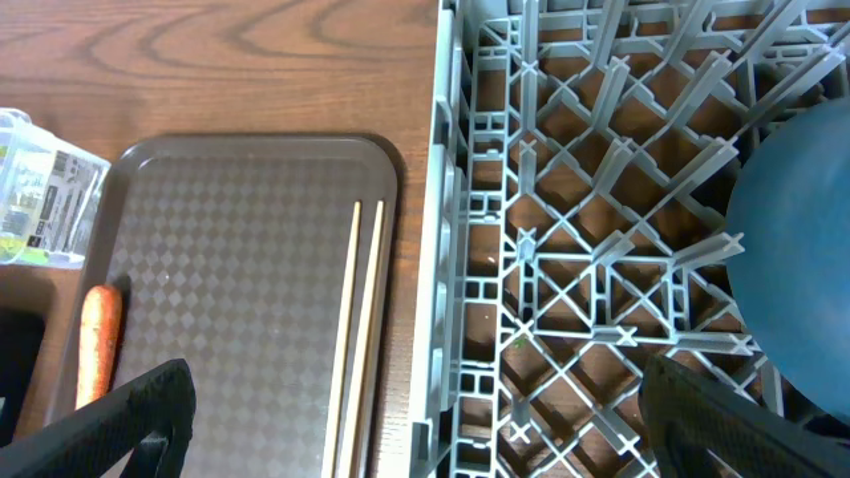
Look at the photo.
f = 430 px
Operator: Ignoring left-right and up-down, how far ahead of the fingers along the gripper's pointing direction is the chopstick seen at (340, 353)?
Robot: 20.3 cm
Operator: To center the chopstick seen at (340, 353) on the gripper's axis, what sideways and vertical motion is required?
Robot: left: 6.6 cm and down: 15.7 cm
